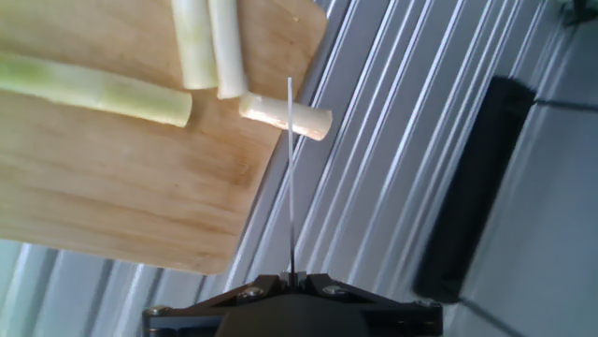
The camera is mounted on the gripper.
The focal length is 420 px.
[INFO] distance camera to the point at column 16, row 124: 0.26 metres
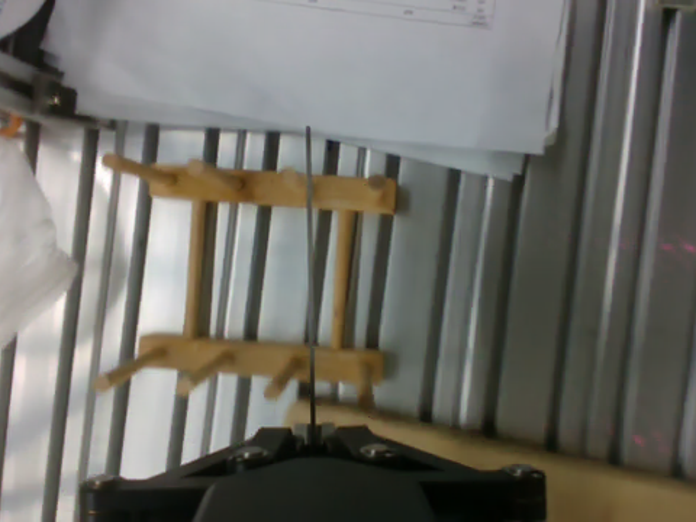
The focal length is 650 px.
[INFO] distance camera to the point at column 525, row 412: 0.42 metres
